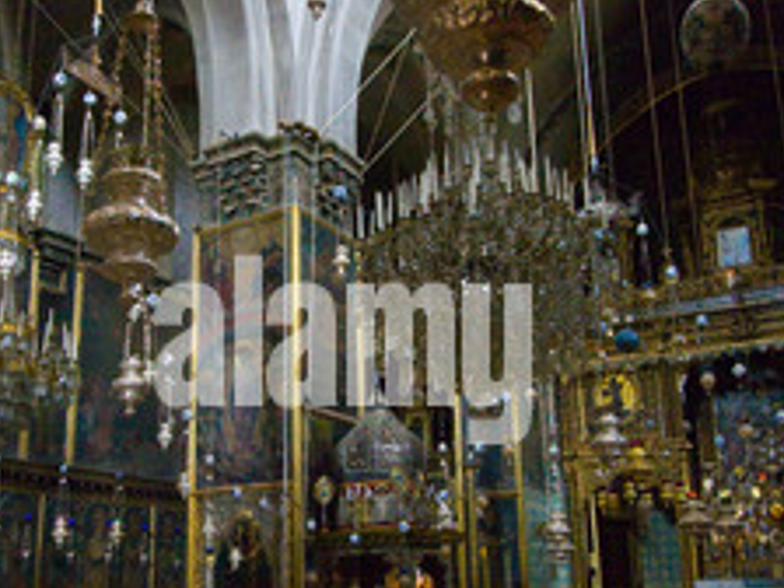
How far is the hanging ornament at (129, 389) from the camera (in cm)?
405.9
